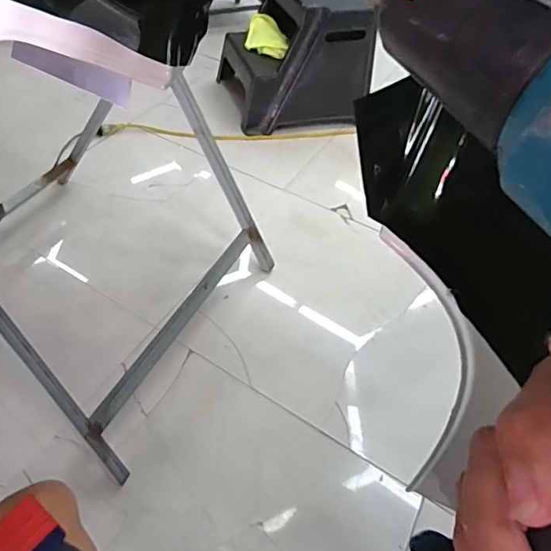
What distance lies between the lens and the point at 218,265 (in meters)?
1.104

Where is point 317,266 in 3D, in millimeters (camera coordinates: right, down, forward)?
(93, -29, 1253)

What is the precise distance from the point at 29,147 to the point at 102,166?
0.756ft

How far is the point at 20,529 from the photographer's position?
536 mm

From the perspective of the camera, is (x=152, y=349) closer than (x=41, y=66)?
No

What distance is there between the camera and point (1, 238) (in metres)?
1.172

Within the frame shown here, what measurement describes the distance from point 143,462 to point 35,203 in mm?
737

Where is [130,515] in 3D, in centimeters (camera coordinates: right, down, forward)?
(-25.1, 39.9, 86.5)

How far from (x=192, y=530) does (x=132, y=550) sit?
103 millimetres

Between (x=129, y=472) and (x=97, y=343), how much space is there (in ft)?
0.907

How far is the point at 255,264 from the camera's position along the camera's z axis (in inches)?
49.02

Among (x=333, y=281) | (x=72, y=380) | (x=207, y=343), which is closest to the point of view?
(x=72, y=380)

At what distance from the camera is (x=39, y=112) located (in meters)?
1.339

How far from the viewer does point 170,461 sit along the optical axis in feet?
3.074

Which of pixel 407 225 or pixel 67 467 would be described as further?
pixel 67 467

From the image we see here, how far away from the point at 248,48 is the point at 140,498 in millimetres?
1422

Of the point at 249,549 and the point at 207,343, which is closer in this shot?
the point at 249,549

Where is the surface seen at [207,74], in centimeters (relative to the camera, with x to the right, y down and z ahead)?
(-27.2, -80.1, 188.7)

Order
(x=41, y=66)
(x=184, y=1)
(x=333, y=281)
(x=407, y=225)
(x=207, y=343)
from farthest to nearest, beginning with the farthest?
(x=333, y=281)
(x=207, y=343)
(x=41, y=66)
(x=407, y=225)
(x=184, y=1)

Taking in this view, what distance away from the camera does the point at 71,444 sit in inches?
35.85

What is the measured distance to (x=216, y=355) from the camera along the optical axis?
107.7 centimetres

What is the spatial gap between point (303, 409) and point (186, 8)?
999mm

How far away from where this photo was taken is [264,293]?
1.134 metres
